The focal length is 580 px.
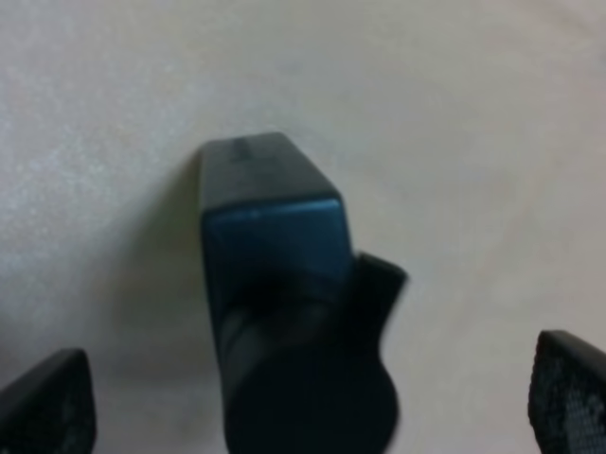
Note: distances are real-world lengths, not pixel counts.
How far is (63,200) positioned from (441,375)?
0.179 metres

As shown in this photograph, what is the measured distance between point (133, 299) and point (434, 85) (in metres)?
0.146

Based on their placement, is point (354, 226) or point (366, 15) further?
point (354, 226)

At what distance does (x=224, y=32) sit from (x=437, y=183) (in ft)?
0.340

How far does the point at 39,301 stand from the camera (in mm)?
225

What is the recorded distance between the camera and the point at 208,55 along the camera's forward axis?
21.0 cm

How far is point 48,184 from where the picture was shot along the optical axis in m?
0.213

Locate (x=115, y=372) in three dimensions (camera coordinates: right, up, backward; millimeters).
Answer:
(-78, -59, -238)

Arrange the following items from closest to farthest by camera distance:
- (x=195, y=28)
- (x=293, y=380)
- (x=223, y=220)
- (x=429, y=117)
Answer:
1. (x=293, y=380)
2. (x=223, y=220)
3. (x=195, y=28)
4. (x=429, y=117)

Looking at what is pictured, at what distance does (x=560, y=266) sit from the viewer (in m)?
0.261

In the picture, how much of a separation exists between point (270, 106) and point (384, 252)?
78 mm

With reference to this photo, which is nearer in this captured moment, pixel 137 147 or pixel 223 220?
pixel 223 220

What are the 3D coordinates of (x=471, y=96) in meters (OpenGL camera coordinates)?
(0.066, 0.053, -0.232)

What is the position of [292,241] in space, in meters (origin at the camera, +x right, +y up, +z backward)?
(-0.003, -0.003, -0.131)

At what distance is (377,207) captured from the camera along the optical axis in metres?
0.238

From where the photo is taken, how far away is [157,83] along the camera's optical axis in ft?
0.689

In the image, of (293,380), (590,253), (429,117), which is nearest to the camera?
(293,380)

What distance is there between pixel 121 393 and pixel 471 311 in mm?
155

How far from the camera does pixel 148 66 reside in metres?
0.208

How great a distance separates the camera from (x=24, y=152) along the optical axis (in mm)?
209

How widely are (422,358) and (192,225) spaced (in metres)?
0.120

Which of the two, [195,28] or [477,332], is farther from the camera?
[477,332]

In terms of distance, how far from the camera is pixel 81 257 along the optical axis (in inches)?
8.77
